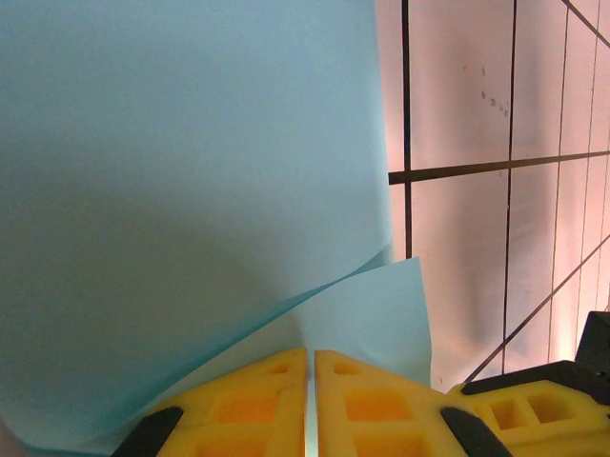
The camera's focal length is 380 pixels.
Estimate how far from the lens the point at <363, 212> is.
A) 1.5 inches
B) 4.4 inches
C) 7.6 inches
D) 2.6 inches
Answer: B
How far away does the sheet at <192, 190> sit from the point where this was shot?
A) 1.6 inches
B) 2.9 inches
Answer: B
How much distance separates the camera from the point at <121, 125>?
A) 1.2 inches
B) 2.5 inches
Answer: B
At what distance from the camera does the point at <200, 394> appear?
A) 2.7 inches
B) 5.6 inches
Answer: A
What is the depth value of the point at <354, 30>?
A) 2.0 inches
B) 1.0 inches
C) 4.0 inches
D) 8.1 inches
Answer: C
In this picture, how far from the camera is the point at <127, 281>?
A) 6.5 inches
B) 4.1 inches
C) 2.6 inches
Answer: C
